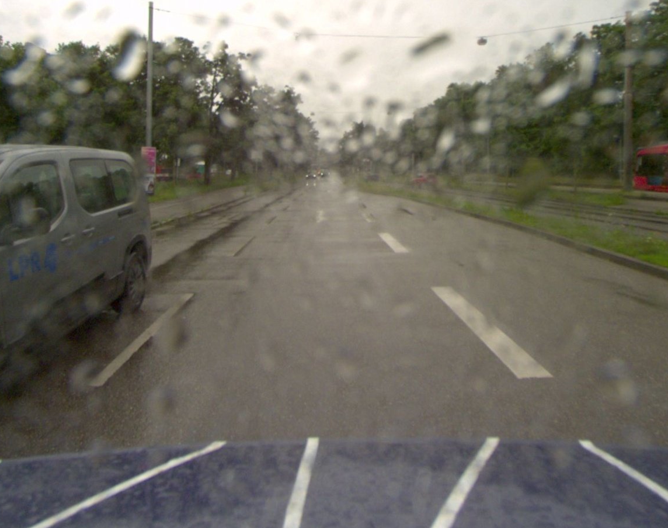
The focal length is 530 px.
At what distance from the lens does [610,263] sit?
879 cm

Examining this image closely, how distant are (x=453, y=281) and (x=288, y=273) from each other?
263 centimetres

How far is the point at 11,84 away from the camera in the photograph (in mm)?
13745

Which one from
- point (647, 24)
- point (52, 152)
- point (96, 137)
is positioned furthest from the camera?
point (647, 24)

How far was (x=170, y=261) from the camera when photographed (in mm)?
10210

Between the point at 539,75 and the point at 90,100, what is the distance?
206 feet

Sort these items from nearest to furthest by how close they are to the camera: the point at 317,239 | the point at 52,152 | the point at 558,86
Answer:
the point at 317,239, the point at 52,152, the point at 558,86

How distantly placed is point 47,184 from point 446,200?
20.2m

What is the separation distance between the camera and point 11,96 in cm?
1390

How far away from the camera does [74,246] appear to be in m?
4.46

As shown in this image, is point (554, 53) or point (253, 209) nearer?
point (253, 209)

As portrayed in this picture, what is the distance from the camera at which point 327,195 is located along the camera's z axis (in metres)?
32.6

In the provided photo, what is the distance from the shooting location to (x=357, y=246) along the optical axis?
11.7m

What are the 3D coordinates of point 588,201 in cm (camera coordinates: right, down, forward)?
(1247, -322, 2661)

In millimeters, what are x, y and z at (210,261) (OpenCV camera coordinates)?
(-2359, -92, 10053)

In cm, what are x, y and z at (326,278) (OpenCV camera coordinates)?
(-15, 18, 825)

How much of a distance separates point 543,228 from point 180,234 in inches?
370

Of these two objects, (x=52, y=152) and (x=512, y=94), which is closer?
(x=52, y=152)

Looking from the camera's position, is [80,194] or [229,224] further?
[229,224]

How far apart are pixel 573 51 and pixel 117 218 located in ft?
252

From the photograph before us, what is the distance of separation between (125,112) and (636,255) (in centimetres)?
3411

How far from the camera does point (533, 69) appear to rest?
7450 cm

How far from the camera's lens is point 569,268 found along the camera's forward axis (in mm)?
8842
